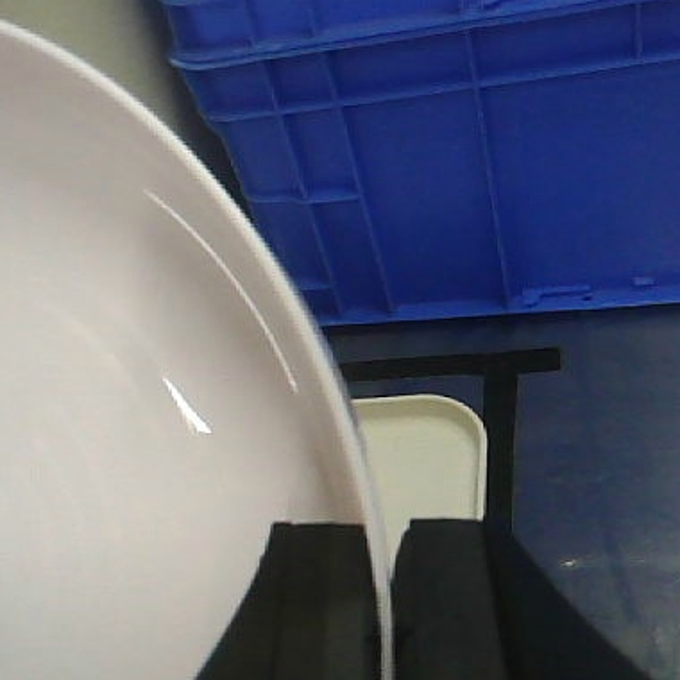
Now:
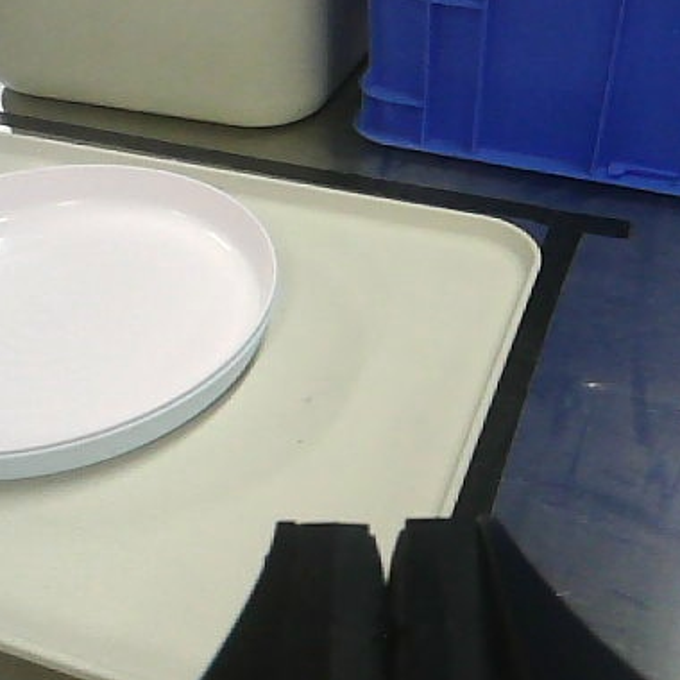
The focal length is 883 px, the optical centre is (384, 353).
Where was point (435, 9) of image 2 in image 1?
[316, 207]
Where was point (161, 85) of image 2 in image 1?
hidden
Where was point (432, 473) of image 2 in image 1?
out of view
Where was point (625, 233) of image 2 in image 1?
[557, 363]
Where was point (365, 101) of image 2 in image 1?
hidden
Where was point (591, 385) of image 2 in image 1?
[569, 564]
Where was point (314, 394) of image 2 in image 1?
hidden
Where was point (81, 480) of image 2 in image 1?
out of view
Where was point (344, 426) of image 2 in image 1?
out of view
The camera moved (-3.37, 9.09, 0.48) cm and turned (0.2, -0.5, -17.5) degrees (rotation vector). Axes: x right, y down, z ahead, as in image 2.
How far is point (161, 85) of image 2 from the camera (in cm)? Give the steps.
In image 1: hidden, so can't triangulate
Depth ≈ 50.7 cm
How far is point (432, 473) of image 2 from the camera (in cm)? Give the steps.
In image 1: out of view, so can't triangulate
Depth ≈ 30.6 cm
